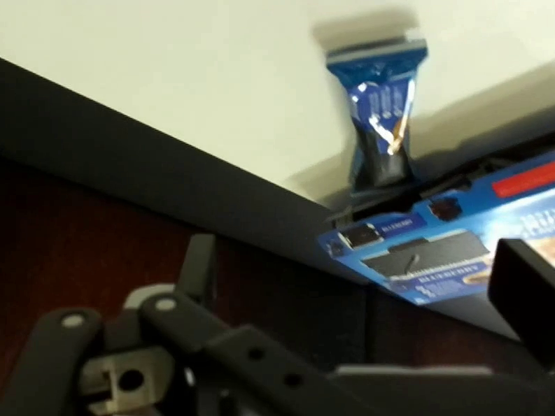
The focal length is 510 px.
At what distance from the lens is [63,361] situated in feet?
0.30

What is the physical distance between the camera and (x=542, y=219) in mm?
367

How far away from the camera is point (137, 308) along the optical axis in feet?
0.37

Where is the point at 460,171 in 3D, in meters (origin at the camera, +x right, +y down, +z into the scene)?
(0.137, -0.027, 0.392)

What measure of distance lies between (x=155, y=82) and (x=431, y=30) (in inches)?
6.44

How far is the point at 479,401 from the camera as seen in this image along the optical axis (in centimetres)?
9.1

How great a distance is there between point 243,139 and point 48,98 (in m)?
0.14

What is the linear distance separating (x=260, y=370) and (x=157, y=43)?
241 mm

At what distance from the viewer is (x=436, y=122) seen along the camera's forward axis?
0.35m

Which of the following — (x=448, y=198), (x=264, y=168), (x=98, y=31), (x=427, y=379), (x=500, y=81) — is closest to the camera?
(x=427, y=379)

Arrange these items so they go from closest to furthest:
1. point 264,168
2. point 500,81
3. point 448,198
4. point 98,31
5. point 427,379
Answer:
1. point 427,379
2. point 98,31
3. point 500,81
4. point 448,198
5. point 264,168

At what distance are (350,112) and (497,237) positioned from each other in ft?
0.51

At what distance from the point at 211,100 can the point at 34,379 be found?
0.26 m

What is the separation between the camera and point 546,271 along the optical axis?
13.8 cm

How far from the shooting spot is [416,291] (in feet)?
1.62

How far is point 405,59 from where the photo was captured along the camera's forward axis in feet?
0.95

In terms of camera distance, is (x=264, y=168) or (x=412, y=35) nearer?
(x=412, y=35)

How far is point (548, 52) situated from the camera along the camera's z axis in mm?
293

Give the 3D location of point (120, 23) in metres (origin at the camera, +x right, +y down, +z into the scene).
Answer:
(-0.084, -0.099, 0.271)

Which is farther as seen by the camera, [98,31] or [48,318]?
[98,31]

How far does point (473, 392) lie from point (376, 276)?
0.39m

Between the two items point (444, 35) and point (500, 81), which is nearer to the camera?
point (444, 35)

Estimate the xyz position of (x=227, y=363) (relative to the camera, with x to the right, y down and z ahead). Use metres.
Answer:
(-0.009, 0.027, 0.089)
